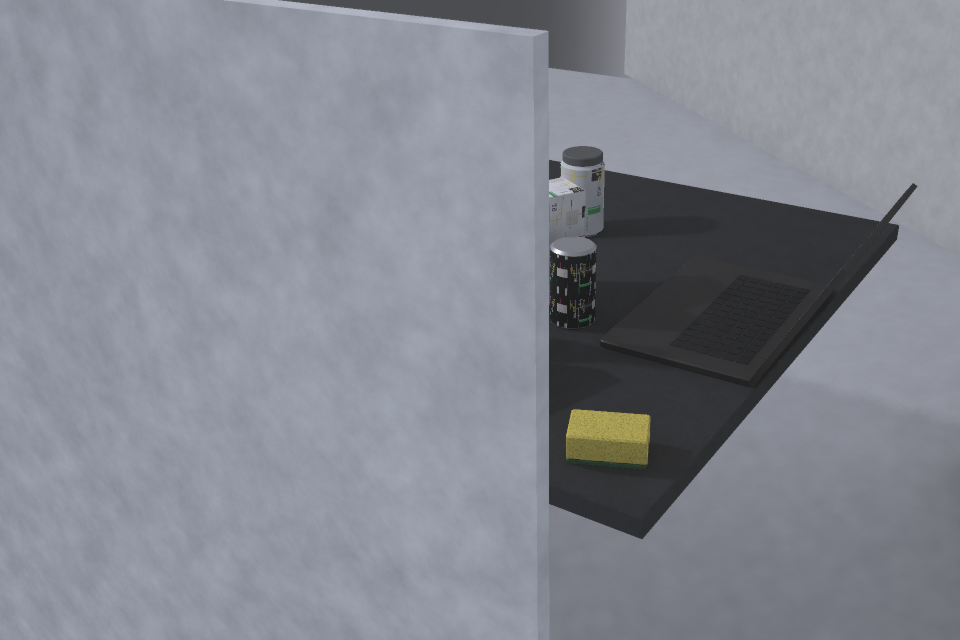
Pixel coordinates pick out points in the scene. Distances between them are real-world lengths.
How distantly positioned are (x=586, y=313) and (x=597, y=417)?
0.977 feet

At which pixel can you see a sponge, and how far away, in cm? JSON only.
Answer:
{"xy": [608, 439], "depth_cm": 122.2}

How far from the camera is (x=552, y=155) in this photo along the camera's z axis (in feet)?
16.78

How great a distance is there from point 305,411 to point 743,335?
0.70 metres

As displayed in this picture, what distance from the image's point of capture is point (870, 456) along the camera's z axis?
2.83 meters

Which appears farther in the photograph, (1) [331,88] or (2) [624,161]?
(2) [624,161]

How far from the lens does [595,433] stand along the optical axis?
4.043ft

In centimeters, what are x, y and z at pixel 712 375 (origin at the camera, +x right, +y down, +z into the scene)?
(30.7, 7.3, 141.0)

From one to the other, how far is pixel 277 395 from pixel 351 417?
0.318 ft

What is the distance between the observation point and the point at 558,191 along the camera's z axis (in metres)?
1.56

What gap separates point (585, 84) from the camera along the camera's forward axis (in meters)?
6.25

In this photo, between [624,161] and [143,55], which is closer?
[143,55]

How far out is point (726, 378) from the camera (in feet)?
4.59

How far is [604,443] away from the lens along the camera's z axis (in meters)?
1.22

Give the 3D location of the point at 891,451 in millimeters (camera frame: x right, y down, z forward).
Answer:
(1096, 350, 2845)

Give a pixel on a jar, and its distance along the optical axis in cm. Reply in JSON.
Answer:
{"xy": [590, 178], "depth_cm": 179.4}

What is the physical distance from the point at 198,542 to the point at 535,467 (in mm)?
548

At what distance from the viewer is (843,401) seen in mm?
3074

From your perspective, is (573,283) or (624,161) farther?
(624,161)
